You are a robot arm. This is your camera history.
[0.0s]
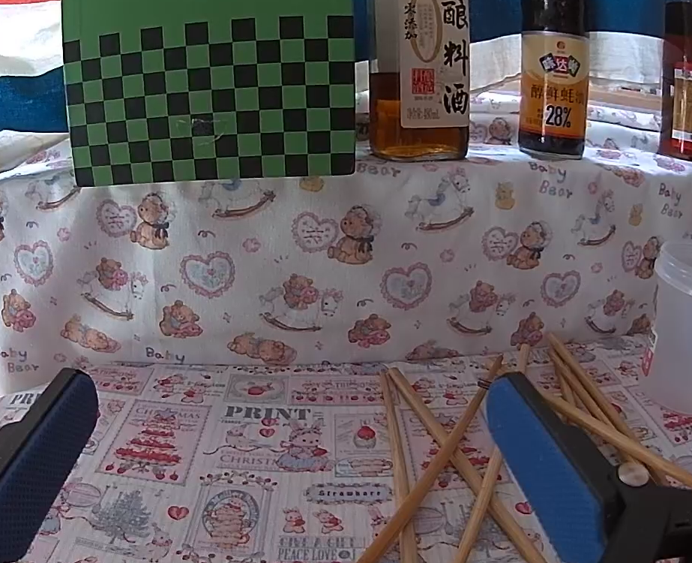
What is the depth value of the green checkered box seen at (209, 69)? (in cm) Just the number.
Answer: 22.6
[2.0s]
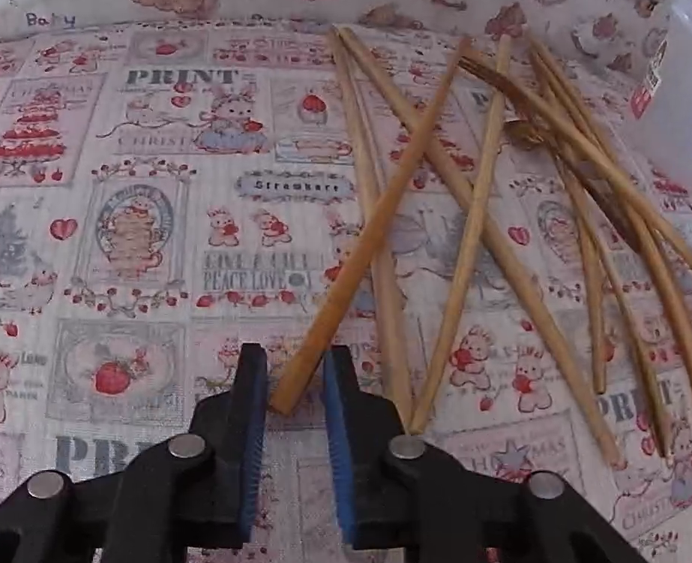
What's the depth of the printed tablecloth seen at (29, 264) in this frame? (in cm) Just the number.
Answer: 12.9
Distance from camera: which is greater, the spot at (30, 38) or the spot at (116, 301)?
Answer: spot at (30, 38)
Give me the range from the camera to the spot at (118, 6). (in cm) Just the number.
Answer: 18.9
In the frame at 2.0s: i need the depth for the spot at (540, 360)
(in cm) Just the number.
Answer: 15.5
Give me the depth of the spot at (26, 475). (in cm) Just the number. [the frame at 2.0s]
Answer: 9.9
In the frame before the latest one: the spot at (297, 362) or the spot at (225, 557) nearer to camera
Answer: spot at (225, 557)
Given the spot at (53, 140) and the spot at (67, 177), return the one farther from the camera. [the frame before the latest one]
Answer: spot at (53, 140)
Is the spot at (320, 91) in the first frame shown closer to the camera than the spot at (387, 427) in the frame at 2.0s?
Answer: No.
